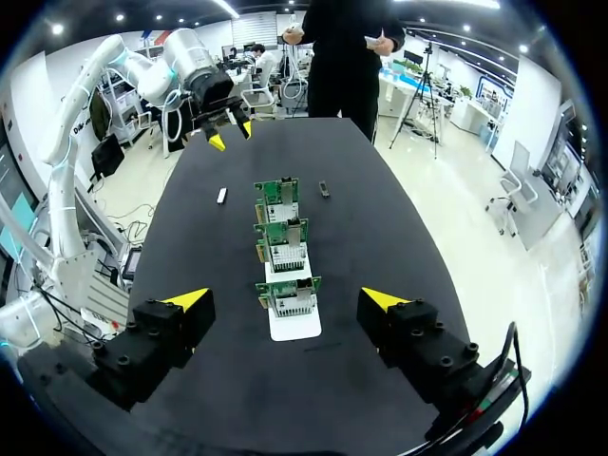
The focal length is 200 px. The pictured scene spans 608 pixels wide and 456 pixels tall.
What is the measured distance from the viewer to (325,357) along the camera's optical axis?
254 mm

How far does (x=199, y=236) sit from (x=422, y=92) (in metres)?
2.562

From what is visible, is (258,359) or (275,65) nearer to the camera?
(258,359)

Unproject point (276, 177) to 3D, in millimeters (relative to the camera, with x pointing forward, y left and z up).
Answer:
(514, 43, 118)

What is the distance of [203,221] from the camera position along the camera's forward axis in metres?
0.430

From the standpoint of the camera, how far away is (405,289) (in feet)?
1.021

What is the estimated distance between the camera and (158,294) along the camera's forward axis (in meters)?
0.318

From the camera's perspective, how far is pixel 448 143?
2.276 m

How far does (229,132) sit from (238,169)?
272 millimetres

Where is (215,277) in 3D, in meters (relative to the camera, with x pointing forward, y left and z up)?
(0.345, 0.145, -0.103)

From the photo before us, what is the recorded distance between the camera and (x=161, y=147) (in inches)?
91.04

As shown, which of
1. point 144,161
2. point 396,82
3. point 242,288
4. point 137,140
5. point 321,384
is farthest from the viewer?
point 137,140

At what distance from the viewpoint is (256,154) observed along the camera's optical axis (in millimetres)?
587

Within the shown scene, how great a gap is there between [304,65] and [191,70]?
584.4 cm

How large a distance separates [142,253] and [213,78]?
0.425 metres

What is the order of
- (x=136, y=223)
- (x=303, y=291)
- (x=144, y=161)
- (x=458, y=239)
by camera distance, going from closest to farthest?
(x=303, y=291), (x=458, y=239), (x=136, y=223), (x=144, y=161)

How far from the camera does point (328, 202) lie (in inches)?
17.74

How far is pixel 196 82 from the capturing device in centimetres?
31.8

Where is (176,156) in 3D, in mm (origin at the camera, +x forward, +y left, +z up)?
(2099, 1455, 823)

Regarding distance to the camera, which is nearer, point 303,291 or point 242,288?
point 303,291

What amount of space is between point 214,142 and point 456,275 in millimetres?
1613

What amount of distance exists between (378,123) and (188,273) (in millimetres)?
3057

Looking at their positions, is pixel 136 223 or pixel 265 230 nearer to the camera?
pixel 265 230
